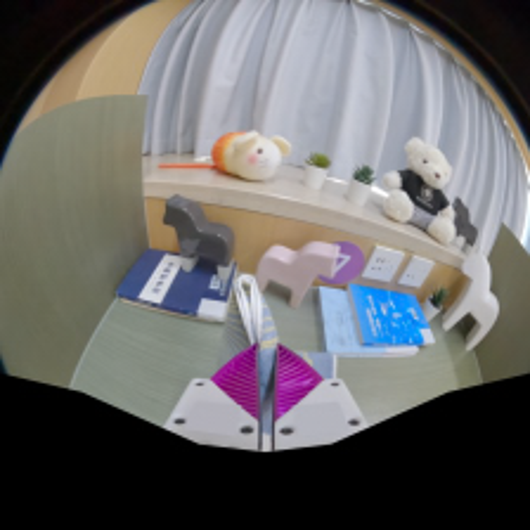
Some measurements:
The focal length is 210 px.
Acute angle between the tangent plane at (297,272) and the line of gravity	0°
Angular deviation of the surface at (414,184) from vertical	20°
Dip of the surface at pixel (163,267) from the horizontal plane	1°
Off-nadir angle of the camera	53°
